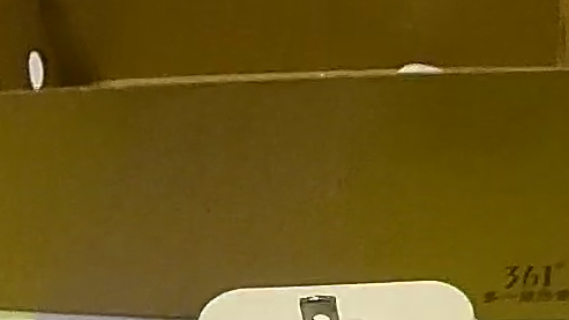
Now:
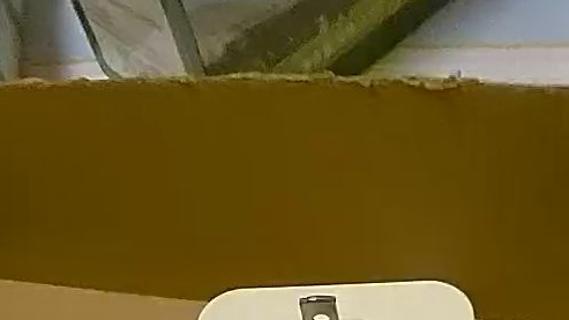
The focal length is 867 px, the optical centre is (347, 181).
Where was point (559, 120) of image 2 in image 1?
out of view
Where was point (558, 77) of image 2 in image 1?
out of view
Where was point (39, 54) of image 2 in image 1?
out of view
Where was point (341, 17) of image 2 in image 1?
out of view
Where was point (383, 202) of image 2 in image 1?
out of view
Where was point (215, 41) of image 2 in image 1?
out of view
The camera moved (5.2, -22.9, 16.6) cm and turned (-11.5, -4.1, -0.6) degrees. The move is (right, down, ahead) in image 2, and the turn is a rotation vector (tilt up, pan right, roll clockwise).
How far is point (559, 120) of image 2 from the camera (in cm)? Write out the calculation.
Same point in image 1: out of view, so can't triangulate
Estimated depth ~ 24.1 cm
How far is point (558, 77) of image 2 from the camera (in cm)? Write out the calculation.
Same point in image 1: out of view, so can't triangulate
Estimated depth ~ 42.0 cm
